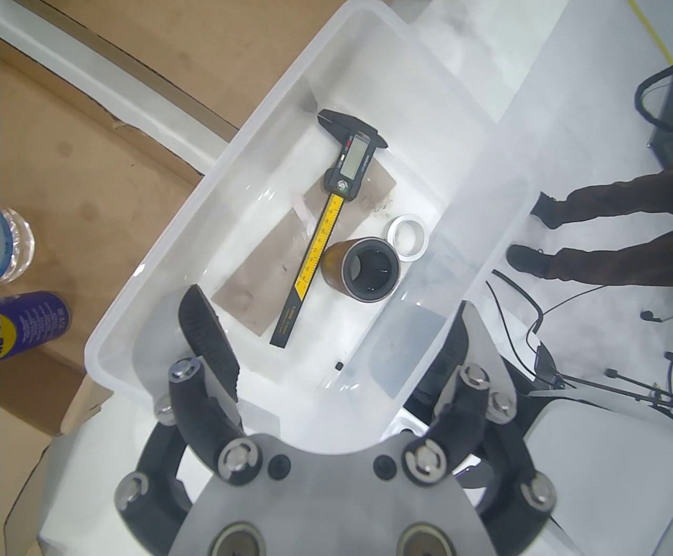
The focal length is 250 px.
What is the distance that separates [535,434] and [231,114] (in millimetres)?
572

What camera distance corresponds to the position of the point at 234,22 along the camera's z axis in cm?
21.6

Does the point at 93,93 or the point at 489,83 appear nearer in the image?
the point at 93,93

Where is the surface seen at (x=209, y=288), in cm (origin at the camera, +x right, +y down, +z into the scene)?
(-11.6, -0.1, 23.6)

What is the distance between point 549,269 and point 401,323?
1208 mm

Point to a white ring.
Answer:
[408,237]

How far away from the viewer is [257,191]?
0.23 meters

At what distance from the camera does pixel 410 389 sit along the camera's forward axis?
0.19 m

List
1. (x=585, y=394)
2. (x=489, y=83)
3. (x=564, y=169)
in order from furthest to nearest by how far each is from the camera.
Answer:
(x=564, y=169) → (x=585, y=394) → (x=489, y=83)

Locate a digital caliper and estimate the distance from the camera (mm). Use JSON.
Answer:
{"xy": [336, 210], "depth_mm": 247}

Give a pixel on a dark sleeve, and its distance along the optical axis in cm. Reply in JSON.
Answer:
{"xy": [367, 268], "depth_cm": 24.6}

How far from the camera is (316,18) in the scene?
23.1 centimetres

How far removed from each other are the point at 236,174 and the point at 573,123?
72.64 inches

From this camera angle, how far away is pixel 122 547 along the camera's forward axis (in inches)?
9.51

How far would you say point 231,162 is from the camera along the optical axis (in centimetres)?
14.4

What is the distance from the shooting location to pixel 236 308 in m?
0.24

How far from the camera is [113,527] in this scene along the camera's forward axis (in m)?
0.24

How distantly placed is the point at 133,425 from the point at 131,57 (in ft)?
1.00

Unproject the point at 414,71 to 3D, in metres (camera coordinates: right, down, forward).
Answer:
(0.061, -0.160, 0.177)

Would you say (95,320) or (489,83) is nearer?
(95,320)

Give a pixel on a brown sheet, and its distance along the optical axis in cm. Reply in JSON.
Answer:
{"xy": [251, 295], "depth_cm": 24.6}
